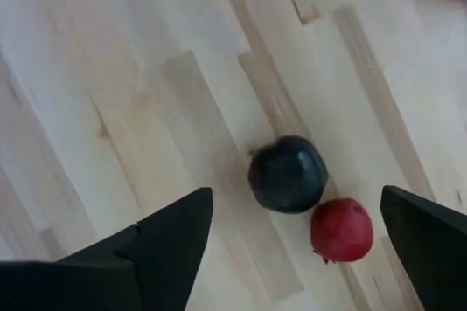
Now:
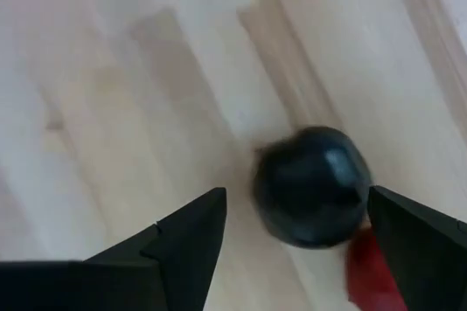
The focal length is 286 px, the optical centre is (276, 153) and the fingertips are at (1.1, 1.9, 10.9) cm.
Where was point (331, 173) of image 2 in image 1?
[300, 165]
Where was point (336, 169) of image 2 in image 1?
[303, 163]
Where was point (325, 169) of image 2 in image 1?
[296, 163]
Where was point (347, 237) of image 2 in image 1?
[311, 206]
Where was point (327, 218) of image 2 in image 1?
[298, 195]
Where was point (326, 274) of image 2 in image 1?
[297, 230]
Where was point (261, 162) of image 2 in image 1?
[253, 161]
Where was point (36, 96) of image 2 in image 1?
[90, 112]
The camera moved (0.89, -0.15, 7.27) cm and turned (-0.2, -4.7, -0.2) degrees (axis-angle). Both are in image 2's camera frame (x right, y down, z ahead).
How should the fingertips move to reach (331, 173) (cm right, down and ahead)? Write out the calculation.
Match in image 1: (300, 165)
Lens distortion: small
Corrected for the turn = (300, 165) rotated by (0.2, 4.7, 0.2) degrees = (324, 164)
Disparity in y = 164 - 173 = -9 px, too small to triangulate
Depth ~ 11.4 cm
Right of the camera = (x - centre x) * depth / focal length = (331 - 276) * 11.4 / 286 = 2.2 cm
Down from the camera = (y - centre y) * depth / focal length = (173 - 153) * 11.4 / 286 = 0.8 cm
Offset = (right, down, depth) - fingertips = (2.2, 0.8, 11.4) - (1.1, 1.9, 10.9) = (1.1, -1.1, 0.5) cm
Is that point where the fingertips would close? maybe
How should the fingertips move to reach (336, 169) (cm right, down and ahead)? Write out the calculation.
Match in image 1: (303, 163)
Lens distortion: small
Corrected for the turn = (303, 163) rotated by (0.2, 4.7, 0.2) degrees = (327, 162)
Disparity in x = 327 - 336 = -9 px, too small to triangulate
Depth ~ 11.5 cm
Right of the camera = (x - centre x) * depth / focal length = (336 - 276) * 11.5 / 286 = 2.4 cm
Down from the camera = (y - centre y) * depth / focal length = (169 - 153) * 11.5 / 286 = 0.6 cm
Offset = (right, down, depth) - fingertips = (2.4, 0.6, 11.5) - (1.1, 1.9, 10.9) = (1.3, -1.3, 0.6) cm
Is that point where the fingertips would close? maybe
